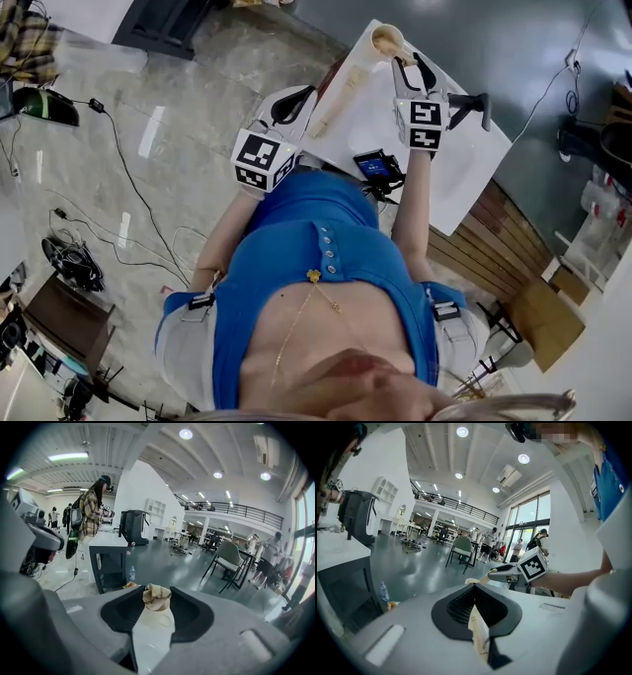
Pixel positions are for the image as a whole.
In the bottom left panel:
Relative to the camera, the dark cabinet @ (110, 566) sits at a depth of 33.8 in.
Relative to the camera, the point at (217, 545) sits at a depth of 142.2 in.
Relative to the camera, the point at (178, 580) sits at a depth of 44.5 in.
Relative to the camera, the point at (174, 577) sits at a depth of 46.7 in.
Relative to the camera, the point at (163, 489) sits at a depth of 125.2 in.
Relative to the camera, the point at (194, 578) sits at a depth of 49.3 in.
